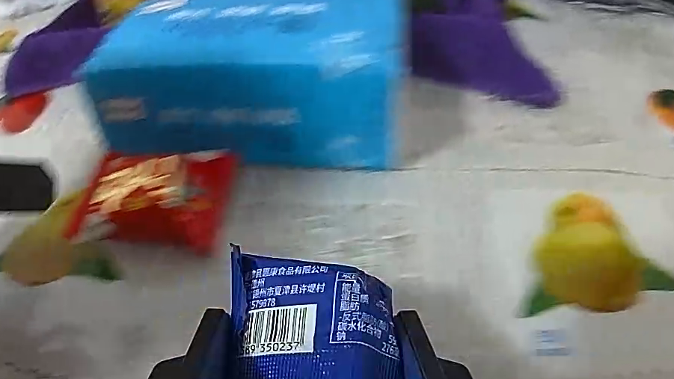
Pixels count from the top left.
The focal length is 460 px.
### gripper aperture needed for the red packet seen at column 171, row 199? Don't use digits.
Thirty-eight millimetres.

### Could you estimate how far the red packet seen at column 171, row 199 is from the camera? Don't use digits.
One hundred eighty-three millimetres.

